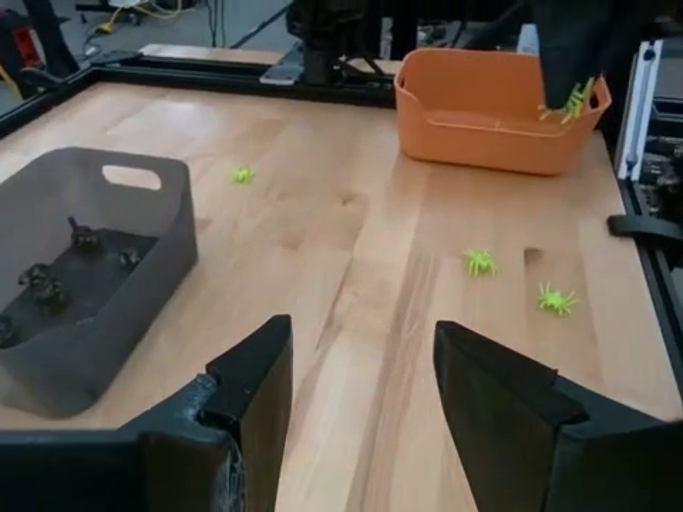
Q1. From where the camera stands, is pixel x=464, y=142 or pixel x=330, y=74 closer?
A1. Pixel x=464, y=142.

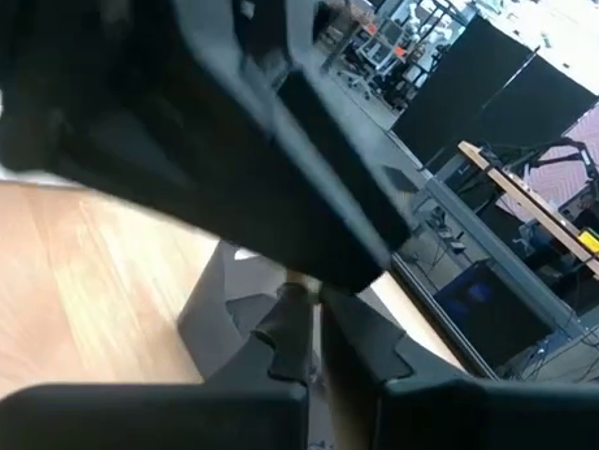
Q2. From where the camera stands, is pixel x=415, y=327 or pixel x=68, y=312 closer?
A2. Pixel x=68, y=312.

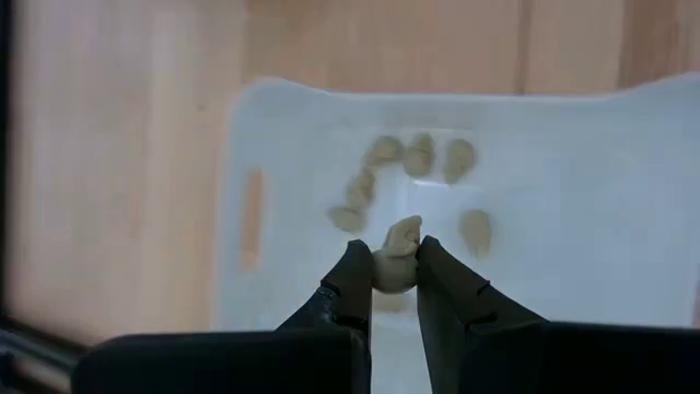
Q3. From where the camera stands, is pixel x=479, y=181 or pixel x=304, y=209 closer?
A3. Pixel x=479, y=181.

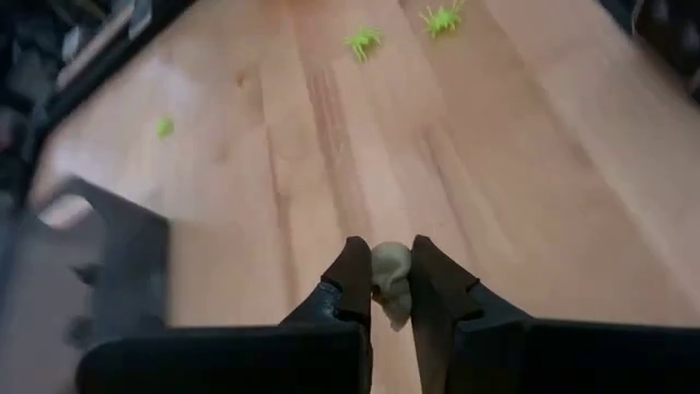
Q4. From where the camera stands, is pixel x=222, y=85 or pixel x=681, y=264 closer?
A4. Pixel x=681, y=264.

